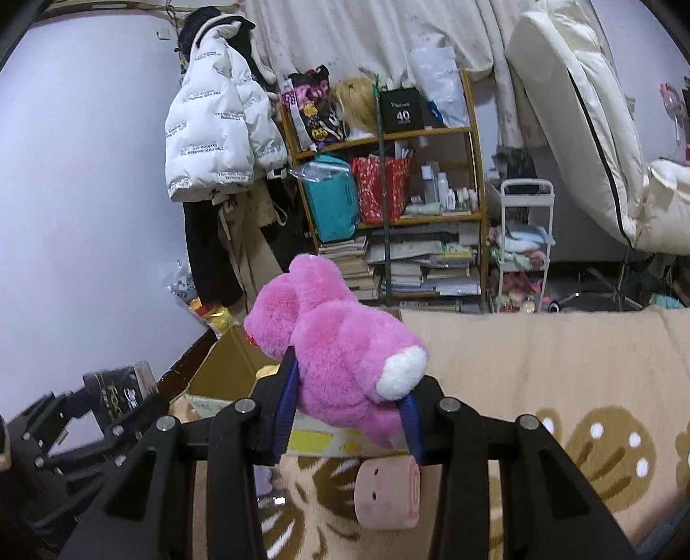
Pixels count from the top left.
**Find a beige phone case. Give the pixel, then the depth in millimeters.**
I don't see any beige phone case in this image.

**Is a pink plush in the frame? True or false?**
True.

**Identify whichever of pixel [424, 338] and pixel [283, 239] lies farther from the camera.**
Pixel [283, 239].

**Check whether the distance from the camera to pixel [148, 282] is below 750 millimeters. True or false?**
False.

